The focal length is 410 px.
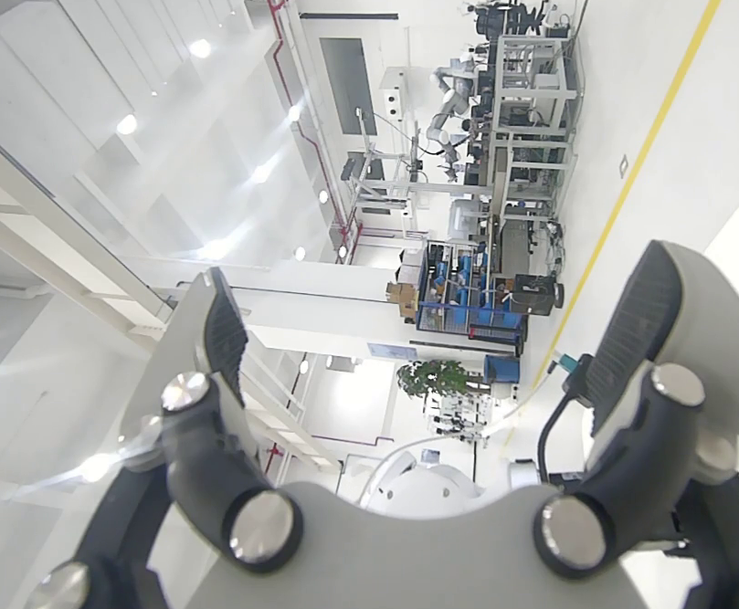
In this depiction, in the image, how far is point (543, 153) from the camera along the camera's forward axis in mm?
3865

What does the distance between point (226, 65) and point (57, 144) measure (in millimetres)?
2585

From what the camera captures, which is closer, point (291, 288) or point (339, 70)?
point (291, 288)

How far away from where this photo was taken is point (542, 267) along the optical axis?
14.780ft

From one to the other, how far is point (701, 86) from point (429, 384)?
17.047ft

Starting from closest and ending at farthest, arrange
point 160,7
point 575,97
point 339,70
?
point 575,97 → point 160,7 → point 339,70

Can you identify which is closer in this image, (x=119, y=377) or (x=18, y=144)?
(x=18, y=144)

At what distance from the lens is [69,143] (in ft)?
14.219

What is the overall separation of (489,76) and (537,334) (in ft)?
9.992

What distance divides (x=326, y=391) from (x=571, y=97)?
7.293 meters

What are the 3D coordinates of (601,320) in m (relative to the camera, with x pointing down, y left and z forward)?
(0.108, -1.635, 2.702)

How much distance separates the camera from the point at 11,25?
139.88 inches

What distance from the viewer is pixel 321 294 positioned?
253.74 inches

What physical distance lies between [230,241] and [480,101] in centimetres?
451.7

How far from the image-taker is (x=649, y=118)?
2.013m

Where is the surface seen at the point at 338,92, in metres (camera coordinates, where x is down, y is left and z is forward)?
(-4.485, 0.637, 8.072)

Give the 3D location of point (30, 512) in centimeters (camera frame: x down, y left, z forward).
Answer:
(234.3, 390.9, 582.3)

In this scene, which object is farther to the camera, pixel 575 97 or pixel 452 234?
pixel 452 234

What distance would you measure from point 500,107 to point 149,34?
402.4cm

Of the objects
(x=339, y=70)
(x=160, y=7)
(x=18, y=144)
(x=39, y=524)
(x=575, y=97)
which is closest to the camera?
(x=575, y=97)

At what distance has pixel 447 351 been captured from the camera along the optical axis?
5.905m

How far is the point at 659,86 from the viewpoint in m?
1.889

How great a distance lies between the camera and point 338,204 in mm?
8544
